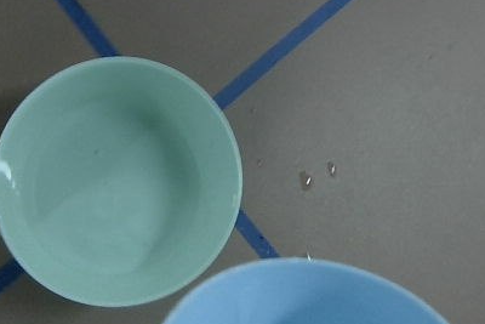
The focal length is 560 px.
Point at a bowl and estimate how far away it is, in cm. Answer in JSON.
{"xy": [117, 169], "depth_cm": 30.9}
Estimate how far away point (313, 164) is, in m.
0.355
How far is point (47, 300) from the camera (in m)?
0.288
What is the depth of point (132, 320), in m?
0.300
